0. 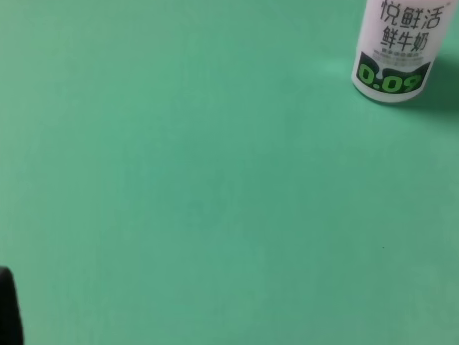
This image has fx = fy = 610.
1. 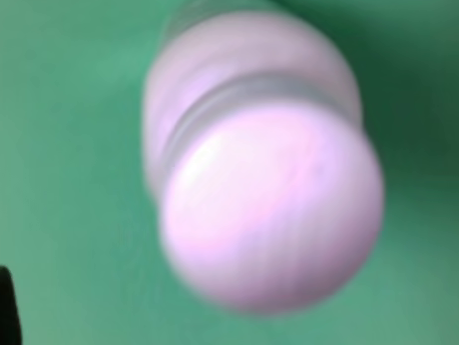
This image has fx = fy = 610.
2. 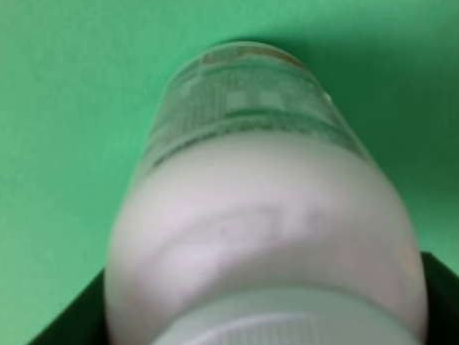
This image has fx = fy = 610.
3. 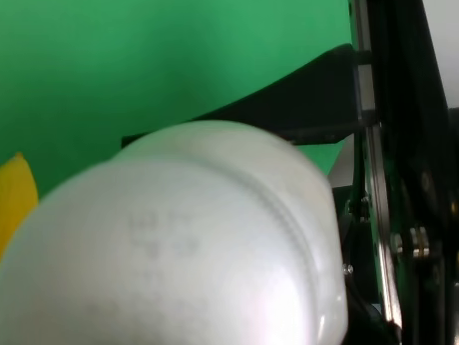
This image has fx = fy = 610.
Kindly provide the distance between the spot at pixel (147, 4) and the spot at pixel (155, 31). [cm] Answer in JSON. {"estimate_cm": 1.7}
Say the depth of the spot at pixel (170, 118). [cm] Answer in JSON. {"estimate_cm": 39.2}
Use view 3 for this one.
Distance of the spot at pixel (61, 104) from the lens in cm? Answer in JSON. {"estimate_cm": 33.3}
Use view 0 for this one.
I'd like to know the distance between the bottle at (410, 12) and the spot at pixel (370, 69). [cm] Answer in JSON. {"estimate_cm": 5.8}
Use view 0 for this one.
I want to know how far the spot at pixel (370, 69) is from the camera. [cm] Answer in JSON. {"estimate_cm": 39.0}
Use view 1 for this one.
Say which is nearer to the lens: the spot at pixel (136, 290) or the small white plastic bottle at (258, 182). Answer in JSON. {"estimate": "small white plastic bottle at (258, 182)"}
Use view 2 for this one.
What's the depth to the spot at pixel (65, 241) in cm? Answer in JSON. {"estimate_cm": 22.7}
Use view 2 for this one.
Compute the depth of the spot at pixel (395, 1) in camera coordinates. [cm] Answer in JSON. {"estimate_cm": 20.0}
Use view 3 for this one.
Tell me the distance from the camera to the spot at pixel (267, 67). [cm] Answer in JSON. {"estimate_cm": 46.9}
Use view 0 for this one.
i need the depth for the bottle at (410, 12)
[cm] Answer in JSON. {"estimate_cm": 33.7}
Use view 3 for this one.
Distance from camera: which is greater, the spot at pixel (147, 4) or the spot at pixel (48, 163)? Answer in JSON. {"estimate": "spot at pixel (147, 4)"}
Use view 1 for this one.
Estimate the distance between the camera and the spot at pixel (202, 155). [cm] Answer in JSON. {"estimate_cm": 11.3}
